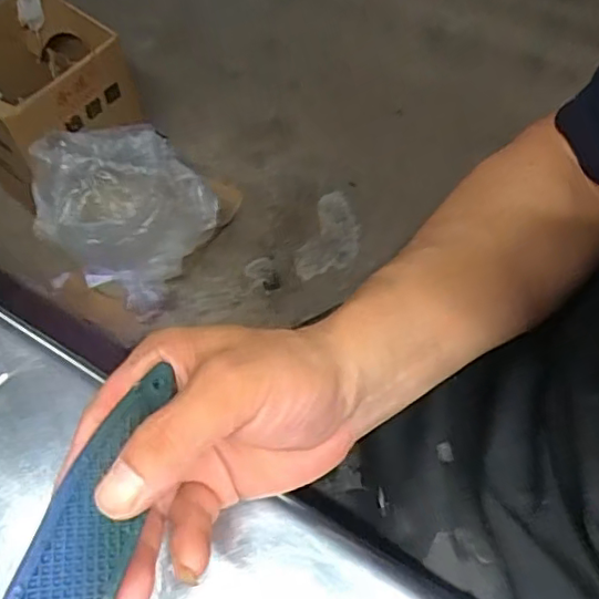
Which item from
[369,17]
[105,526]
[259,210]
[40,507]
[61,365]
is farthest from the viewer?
[369,17]

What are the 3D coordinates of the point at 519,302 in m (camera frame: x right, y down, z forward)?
(0.116, 0.001, 0.338)

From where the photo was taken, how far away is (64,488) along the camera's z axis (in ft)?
0.721

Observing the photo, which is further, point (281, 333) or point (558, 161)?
point (558, 161)

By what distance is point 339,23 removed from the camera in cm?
171.7

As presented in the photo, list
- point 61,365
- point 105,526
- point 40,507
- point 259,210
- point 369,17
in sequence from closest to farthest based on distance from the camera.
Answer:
point 105,526
point 40,507
point 61,365
point 259,210
point 369,17

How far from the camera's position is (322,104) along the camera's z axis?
1.452 meters

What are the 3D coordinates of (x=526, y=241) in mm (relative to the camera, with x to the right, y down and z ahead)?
(118, -31, 332)

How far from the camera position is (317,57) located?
153.8 cm

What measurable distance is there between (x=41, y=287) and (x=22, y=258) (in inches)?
5.85

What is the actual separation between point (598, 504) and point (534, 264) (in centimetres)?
12.5

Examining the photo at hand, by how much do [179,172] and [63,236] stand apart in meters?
0.212

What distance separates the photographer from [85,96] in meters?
1.044

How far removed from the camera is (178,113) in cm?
136.6

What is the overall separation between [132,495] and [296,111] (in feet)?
4.340

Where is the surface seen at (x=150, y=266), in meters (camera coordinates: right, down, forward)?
(-0.256, -0.057, 1.056)

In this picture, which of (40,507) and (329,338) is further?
(40,507)

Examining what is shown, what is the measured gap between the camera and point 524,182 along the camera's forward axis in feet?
1.102

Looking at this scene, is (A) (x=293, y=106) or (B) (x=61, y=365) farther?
(A) (x=293, y=106)

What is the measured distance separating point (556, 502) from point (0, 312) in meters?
0.334

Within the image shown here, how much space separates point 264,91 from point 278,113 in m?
0.075

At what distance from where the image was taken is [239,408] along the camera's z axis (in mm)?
231

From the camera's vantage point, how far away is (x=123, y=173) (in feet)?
3.017
